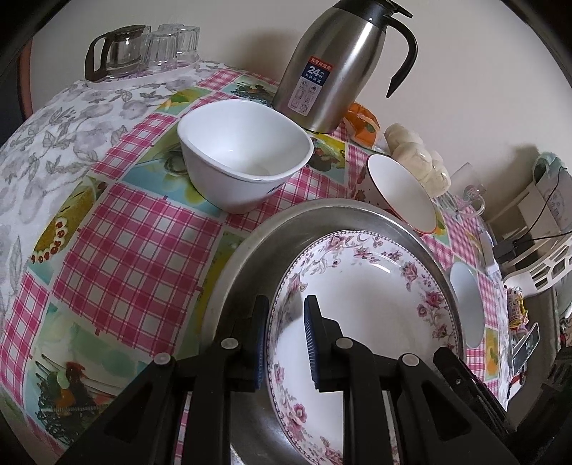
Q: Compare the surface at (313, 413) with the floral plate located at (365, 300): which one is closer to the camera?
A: That's the surface at (313, 413).
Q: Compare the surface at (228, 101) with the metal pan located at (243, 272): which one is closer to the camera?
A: That's the metal pan located at (243, 272).
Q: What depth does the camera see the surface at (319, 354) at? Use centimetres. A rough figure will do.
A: 8 centimetres or so.
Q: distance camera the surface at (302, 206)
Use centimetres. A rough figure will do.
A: Roughly 14 centimetres.
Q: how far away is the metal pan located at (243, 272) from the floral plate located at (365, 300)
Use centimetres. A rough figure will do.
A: The distance is about 10 centimetres.
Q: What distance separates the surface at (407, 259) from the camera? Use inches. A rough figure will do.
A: 7 inches.
